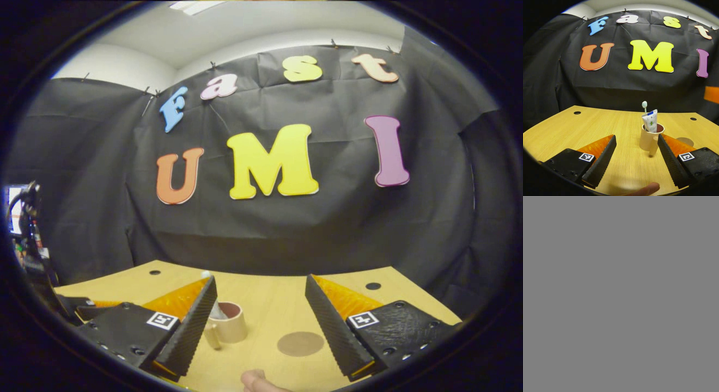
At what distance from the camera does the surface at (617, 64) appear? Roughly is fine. 23 inches.
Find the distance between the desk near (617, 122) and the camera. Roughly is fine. 18 inches.
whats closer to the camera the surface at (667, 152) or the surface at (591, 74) The surface at (667, 152).
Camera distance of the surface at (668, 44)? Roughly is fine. 20 inches.
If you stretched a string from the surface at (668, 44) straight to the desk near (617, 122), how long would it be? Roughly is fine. 30 inches.
